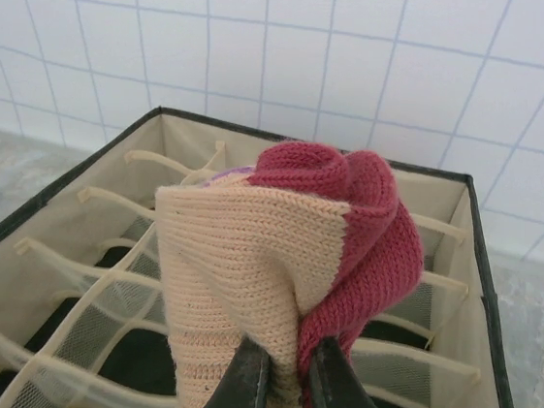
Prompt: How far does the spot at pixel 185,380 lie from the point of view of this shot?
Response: 3.8 in

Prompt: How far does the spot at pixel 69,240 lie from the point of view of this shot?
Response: 11.8 in

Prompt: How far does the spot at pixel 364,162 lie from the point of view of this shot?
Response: 3.3 in

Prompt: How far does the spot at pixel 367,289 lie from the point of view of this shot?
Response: 3.2 in

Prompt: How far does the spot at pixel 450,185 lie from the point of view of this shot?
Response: 12.6 in

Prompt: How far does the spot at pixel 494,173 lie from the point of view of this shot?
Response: 15.2 in

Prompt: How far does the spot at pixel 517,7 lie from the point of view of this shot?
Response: 11.9 in

